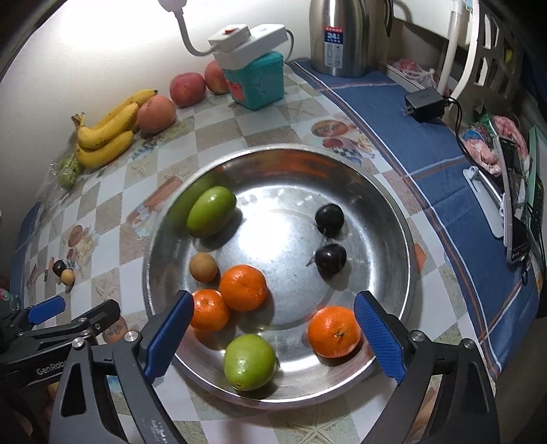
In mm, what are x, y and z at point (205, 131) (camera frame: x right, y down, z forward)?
(-102, -158, 280)

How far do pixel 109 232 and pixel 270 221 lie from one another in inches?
9.00

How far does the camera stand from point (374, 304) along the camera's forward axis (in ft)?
0.302

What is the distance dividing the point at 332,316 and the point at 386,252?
76mm

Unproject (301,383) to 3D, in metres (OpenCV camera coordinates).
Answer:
(0.022, 0.110, 0.127)

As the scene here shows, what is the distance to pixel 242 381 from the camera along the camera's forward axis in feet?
0.347

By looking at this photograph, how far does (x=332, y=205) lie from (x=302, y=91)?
258 millimetres

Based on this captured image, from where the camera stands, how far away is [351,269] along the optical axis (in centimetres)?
17.5

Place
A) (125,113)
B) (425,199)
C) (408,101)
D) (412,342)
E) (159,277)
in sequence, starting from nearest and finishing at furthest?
(412,342)
(159,277)
(425,199)
(408,101)
(125,113)

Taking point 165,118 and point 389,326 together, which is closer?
point 389,326

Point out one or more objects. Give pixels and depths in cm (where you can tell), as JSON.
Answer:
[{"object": "phone", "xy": [516, 205]}, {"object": "steel bowl", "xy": [405, 239], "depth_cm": 14.7}, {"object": "teal box", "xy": [258, 82], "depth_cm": 24.5}, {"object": "charger", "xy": [424, 102], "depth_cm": 21.9}, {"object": "small brown fruit", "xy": [203, 267], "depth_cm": 17.1}, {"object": "steel kettle", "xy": [338, 37]}]

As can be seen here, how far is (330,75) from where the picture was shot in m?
0.330

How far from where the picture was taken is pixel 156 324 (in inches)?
2.94

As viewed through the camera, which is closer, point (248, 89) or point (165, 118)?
point (248, 89)

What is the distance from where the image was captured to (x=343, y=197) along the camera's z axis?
0.646ft

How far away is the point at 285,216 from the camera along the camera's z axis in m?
0.205

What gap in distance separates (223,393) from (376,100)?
17.49 inches

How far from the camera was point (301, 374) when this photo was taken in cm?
13.6
